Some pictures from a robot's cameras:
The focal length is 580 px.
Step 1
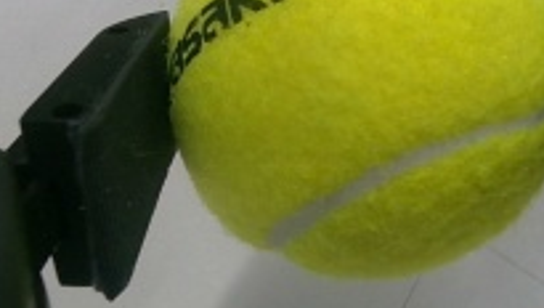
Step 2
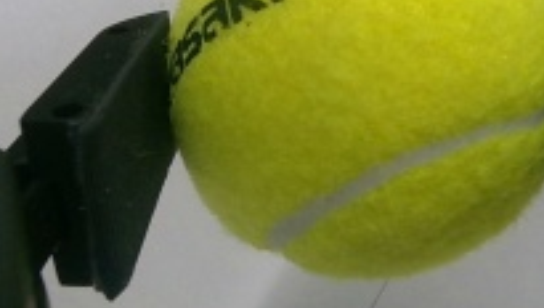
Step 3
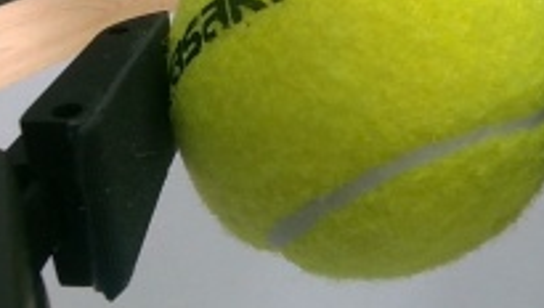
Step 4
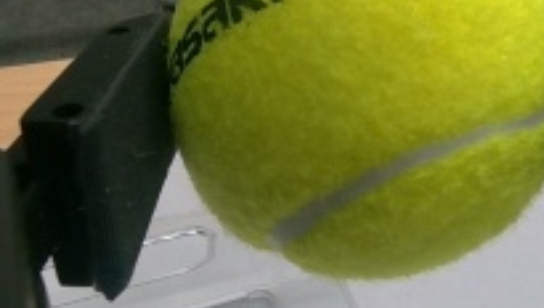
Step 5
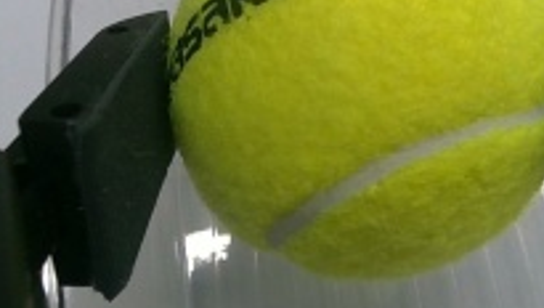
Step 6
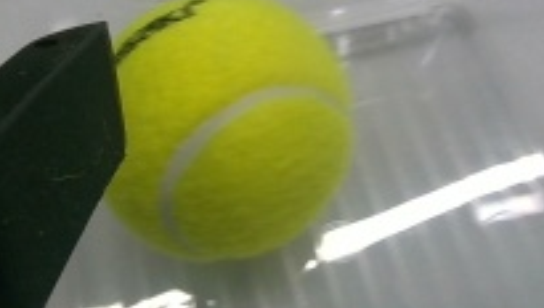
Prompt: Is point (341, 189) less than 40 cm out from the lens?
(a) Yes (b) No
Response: a

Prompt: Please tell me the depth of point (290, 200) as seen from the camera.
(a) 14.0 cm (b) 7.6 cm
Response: a

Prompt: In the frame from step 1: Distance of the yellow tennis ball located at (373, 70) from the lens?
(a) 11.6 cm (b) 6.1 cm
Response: b

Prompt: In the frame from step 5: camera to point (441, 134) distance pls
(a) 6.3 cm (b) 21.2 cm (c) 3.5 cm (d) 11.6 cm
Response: a

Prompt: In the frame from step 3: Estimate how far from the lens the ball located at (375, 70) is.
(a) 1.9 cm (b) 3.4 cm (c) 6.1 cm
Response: c

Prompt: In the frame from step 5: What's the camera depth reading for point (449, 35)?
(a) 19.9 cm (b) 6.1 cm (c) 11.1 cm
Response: b

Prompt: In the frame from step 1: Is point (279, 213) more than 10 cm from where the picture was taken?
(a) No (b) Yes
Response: a

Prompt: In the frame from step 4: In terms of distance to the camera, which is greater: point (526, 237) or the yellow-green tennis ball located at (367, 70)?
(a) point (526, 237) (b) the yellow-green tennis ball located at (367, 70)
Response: a

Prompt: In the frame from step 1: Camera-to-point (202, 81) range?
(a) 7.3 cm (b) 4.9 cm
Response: a

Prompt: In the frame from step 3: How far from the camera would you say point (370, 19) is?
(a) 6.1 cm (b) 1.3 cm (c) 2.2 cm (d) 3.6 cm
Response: a

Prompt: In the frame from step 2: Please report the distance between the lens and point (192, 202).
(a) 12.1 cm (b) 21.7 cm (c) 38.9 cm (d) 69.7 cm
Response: b

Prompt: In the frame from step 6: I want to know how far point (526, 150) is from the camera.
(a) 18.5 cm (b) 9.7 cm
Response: a

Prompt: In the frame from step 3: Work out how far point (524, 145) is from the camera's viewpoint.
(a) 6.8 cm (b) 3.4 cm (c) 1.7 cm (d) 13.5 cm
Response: a

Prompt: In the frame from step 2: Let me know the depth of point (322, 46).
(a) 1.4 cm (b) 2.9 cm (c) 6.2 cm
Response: c

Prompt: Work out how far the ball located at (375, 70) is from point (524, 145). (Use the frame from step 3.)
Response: 2.2 cm

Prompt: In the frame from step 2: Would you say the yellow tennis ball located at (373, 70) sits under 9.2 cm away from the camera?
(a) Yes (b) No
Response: a

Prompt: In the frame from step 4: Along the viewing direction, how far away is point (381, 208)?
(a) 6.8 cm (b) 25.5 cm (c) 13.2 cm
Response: a

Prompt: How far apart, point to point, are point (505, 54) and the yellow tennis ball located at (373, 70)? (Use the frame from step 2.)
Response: 1.6 cm

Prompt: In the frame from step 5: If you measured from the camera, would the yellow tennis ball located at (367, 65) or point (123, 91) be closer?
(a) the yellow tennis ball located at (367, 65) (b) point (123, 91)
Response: a

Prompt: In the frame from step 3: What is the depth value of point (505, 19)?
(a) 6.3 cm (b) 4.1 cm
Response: a

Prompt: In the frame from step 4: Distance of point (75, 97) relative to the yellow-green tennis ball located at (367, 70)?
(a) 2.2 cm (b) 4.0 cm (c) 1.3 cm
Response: b

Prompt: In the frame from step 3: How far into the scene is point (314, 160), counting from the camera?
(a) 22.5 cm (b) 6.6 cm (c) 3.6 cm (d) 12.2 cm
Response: b

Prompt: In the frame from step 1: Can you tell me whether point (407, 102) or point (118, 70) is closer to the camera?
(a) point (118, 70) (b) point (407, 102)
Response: b

